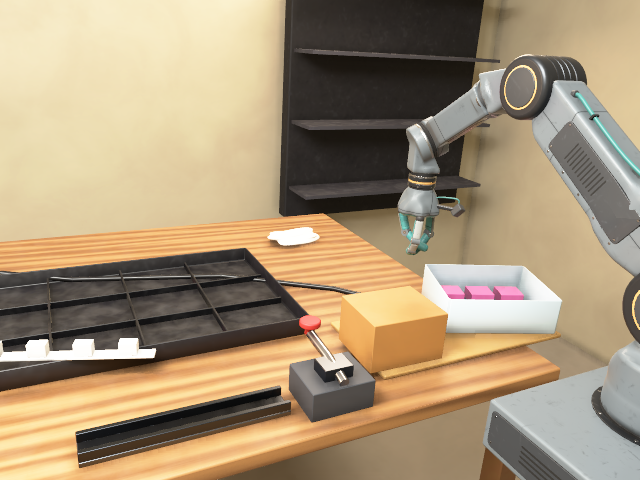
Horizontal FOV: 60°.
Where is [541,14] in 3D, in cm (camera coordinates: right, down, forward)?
(112.8, -114.8, 280.6)

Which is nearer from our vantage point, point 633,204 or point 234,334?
point 633,204

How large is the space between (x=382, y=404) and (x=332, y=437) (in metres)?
0.13

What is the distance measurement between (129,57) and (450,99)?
1633mm

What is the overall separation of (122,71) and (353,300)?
167.3 cm

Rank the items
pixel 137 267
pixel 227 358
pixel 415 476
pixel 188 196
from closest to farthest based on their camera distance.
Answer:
pixel 227 358, pixel 137 267, pixel 415 476, pixel 188 196

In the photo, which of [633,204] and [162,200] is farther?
[162,200]

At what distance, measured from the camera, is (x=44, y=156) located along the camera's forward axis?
230.5 cm

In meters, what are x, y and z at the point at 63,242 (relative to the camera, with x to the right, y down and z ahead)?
(-0.821, 0.008, 1.764)

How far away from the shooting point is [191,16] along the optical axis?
2375 mm

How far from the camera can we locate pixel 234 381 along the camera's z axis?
1.10 meters

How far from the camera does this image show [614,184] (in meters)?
0.75

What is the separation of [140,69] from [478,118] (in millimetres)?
1799

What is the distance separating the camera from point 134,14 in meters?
2.28

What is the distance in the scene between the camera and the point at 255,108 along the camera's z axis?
2.63 metres

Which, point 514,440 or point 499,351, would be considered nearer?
point 514,440

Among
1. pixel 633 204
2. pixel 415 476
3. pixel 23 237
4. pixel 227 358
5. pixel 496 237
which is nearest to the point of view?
pixel 633 204

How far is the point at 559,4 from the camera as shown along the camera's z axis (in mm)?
2704

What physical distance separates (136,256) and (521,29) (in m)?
2.36

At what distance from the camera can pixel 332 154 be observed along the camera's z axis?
2.76 meters

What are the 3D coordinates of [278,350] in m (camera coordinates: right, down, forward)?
(-0.092, 0.245, 1.223)

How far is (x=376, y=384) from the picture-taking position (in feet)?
3.68

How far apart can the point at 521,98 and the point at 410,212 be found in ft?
1.25
